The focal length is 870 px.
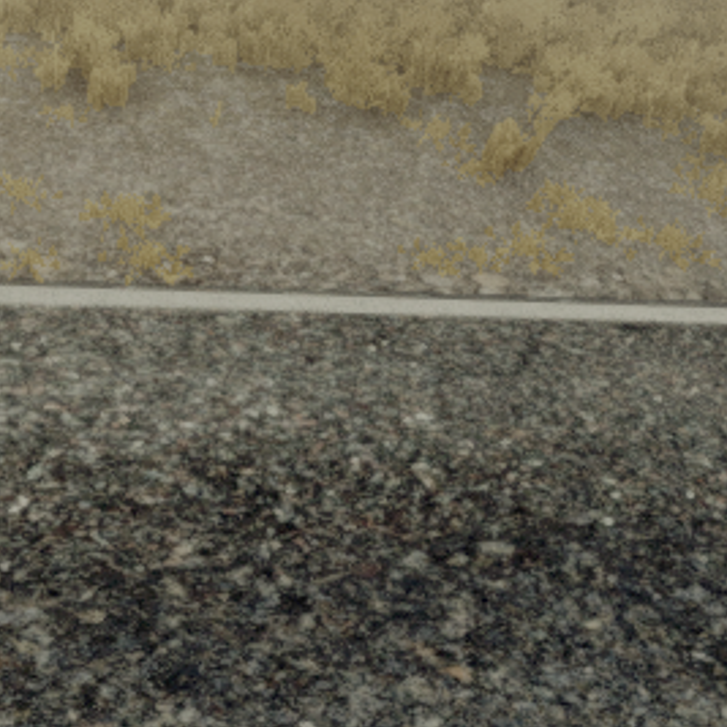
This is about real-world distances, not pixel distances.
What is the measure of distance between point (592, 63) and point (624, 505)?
4.59m

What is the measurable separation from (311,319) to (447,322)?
86cm

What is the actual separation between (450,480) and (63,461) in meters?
1.87

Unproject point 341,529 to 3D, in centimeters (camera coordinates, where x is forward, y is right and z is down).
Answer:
(419, -13, 71)

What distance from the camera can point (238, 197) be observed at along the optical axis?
6.13 m

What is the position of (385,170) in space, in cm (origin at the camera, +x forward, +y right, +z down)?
(687, 15, -155)

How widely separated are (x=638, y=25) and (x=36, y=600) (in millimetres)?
8675

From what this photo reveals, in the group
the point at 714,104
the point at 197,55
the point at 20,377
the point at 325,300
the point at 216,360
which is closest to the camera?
the point at 20,377

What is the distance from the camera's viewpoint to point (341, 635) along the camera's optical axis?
3.82 meters

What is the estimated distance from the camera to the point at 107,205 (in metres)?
5.66

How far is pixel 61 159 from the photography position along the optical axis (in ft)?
19.4

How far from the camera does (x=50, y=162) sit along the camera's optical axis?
230 inches

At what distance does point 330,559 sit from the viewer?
13.3ft

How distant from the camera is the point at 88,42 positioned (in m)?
6.54

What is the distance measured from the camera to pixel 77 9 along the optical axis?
7.13 metres

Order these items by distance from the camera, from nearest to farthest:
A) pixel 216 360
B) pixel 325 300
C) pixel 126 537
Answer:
pixel 126 537 → pixel 216 360 → pixel 325 300

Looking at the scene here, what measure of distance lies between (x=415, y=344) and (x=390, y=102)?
312 centimetres

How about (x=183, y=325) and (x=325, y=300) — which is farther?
(x=325, y=300)

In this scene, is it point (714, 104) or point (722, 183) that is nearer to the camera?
point (722, 183)

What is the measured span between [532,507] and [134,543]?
1.93m

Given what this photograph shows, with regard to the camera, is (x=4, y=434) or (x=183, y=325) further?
(x=183, y=325)

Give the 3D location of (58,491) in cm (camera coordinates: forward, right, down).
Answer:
(388, -137, 56)

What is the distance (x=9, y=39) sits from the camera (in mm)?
6986
